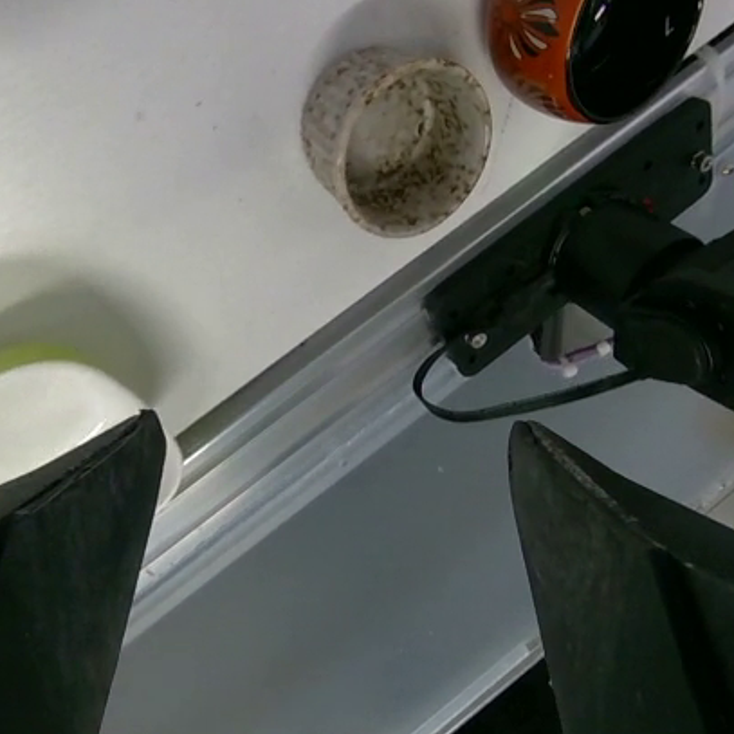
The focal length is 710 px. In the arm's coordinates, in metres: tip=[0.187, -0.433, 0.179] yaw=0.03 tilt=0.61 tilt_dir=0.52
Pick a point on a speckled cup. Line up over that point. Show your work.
Speckled cup: pixel (397, 125)
Spot straight below the gripper: (122, 177)
Error right in the picture ≈ 0.117 m
Error up in the picture ≈ 0.003 m
Picture right, in the arm's axes = (cos(yaw), sin(yaw)) = (cos(0.03), sin(0.03)) = (1.000, 0.030)
Picture up, in the arm's axes = (-sin(yaw), cos(yaw)) = (-0.030, 1.000)
Move = error right × picture right + error up × picture up = 0.117 × (1.000, 0.030) + 0.003 × (-0.030, 1.000) = (0.117, 0.007) m
Target = tip + move = (0.187, -0.433) + (0.117, 0.007) = (0.304, -0.426) m
Length of the move = √(0.117² + 0.007²) = 0.117 m
Lined up before the move (within 0.02 m)? 0.117 ≥ 0.02, so no
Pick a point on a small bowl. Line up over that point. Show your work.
Small bowl: pixel (29, 404)
Spot straight below the gripper: (122, 177)
Error right in the picture ≈ -0.055 m
Error up in the picture ≈ -0.091 m
Picture right, in the arm's axes = (cos(yaw), sin(yaw)) = (cos(0.03), sin(0.03)) = (1.000, 0.030)
Picture up, in the arm's axes = (-sin(yaw), cos(yaw)) = (-0.030, 1.000)
Move = error right × picture right + error up × picture up = -0.055 × (1.000, 0.030) + (-0.091) × (-0.030, 1.000) = (-0.052, -0.093) m
Target = tip + move = (0.187, -0.433) + (-0.052, -0.093) = (0.135, -0.526) m
Length of the move = √((-0.052)² + (-0.093)²) = 0.107 m
Lined up before the move (within 0.02 m)? 0.107 ≥ 0.02, so no
